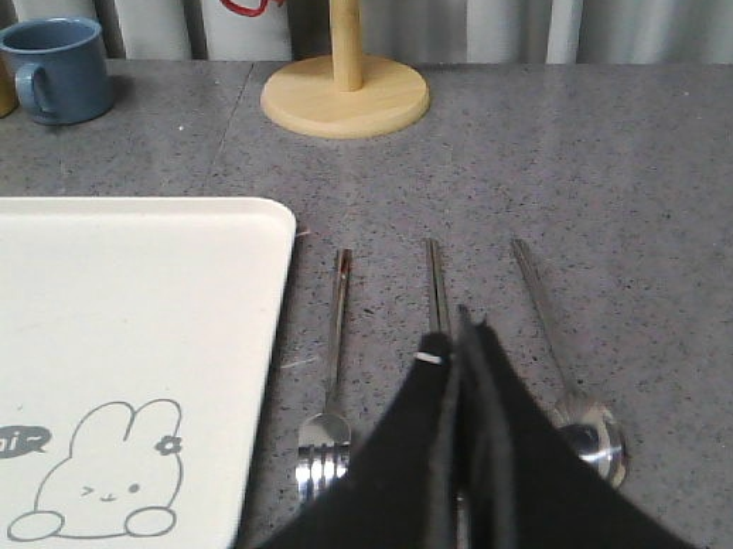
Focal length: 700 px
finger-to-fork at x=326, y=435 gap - 24 centimeters
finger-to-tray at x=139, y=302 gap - 34 centimeters
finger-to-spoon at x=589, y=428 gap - 25 centimeters
